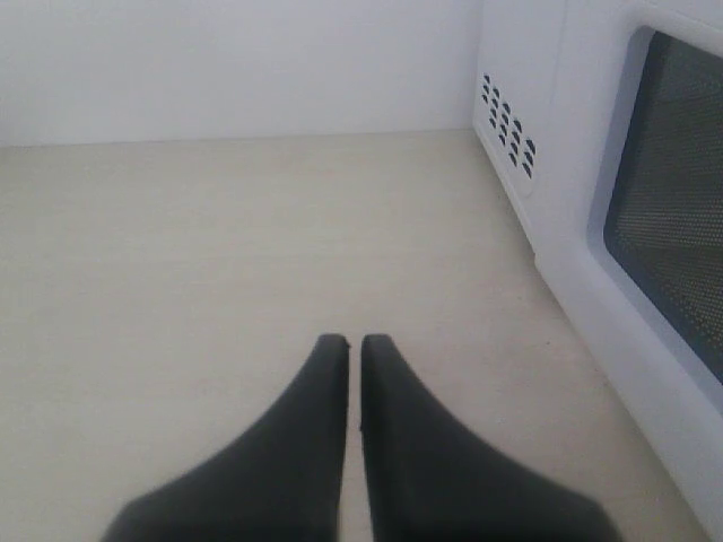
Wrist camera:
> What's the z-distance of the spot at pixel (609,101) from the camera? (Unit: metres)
Around 0.306 m.
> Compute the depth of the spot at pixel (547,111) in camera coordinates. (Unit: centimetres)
Around 39.3 cm.
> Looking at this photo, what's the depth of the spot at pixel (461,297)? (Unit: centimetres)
Around 41.3 cm.
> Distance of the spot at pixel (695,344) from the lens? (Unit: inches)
Around 10.9 in.
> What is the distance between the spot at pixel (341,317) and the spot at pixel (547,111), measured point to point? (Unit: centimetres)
Around 20.6 cm.
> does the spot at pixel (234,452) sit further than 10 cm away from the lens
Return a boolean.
False
